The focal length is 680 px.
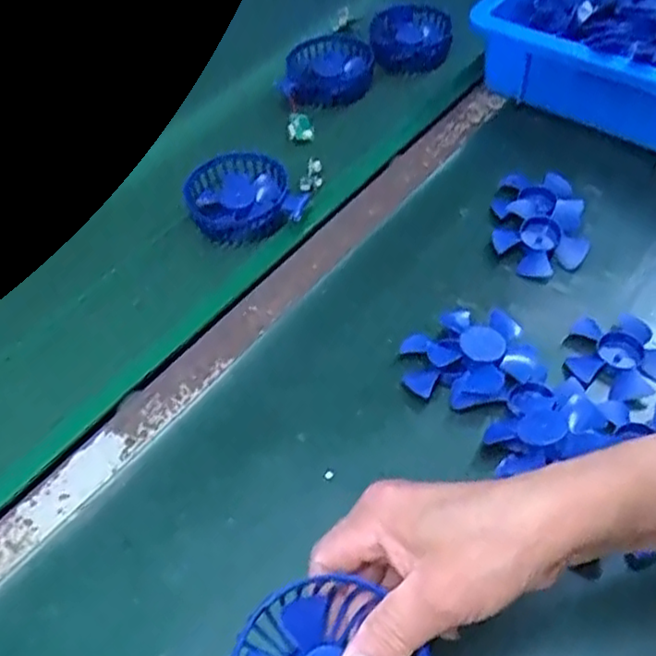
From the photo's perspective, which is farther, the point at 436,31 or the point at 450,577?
the point at 436,31

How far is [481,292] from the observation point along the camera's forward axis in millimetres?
519

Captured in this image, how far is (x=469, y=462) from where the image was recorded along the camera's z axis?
44.2 centimetres

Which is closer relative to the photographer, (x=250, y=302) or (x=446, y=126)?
(x=250, y=302)

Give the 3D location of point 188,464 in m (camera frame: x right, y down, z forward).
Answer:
(-0.090, 0.088, 0.439)

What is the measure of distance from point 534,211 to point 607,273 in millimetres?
78

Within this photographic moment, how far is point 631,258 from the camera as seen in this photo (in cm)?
54.0

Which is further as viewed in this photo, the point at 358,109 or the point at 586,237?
the point at 358,109

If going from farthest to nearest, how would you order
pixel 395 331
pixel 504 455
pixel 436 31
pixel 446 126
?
pixel 436 31, pixel 446 126, pixel 395 331, pixel 504 455

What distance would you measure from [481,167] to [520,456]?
0.289 m

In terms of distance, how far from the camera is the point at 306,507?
42.9 cm

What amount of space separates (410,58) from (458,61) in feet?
0.158

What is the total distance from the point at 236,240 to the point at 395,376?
0.611ft

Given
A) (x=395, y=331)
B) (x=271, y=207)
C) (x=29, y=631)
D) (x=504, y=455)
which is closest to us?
(x=29, y=631)

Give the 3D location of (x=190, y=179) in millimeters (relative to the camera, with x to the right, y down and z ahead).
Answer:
(-120, -129, 594)

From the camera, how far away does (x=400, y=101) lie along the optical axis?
0.671 meters

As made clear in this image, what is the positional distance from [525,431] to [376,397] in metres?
0.103

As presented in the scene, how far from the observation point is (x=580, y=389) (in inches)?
17.81

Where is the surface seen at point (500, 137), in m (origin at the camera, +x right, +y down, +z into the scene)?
(0.158, -0.174, 0.622)

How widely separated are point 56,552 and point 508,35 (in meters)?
0.541

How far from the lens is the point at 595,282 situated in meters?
0.521

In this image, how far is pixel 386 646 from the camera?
0.962 feet

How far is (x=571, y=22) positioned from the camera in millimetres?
587
